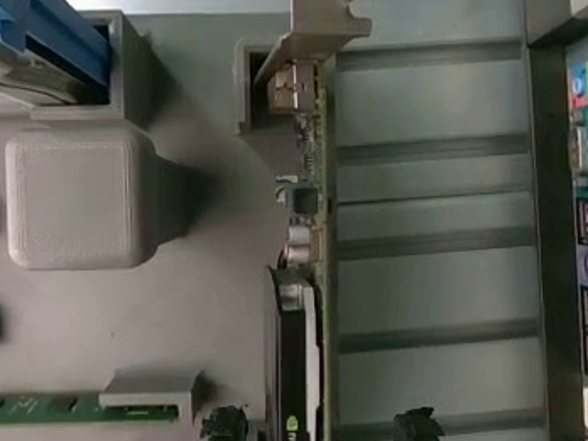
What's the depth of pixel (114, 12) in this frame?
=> 0.233 m
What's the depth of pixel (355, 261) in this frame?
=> 0.283 m
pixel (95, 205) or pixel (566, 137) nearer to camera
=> Pixel (95, 205)
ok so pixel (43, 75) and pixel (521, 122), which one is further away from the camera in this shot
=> Pixel (521, 122)
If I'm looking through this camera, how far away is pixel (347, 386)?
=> 0.285 m
